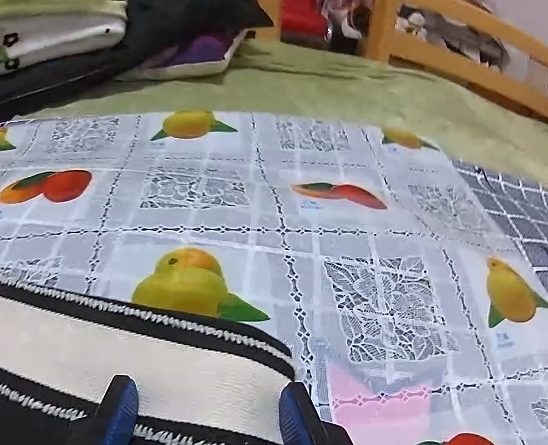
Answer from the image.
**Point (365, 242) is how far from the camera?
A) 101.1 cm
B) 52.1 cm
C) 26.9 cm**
C

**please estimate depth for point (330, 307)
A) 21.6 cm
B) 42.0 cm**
A

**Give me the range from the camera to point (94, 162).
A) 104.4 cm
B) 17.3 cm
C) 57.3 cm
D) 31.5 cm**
D

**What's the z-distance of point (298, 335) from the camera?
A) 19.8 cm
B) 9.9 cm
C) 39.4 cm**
A

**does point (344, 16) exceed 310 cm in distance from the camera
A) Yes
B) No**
B

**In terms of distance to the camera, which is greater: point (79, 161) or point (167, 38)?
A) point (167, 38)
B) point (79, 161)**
A

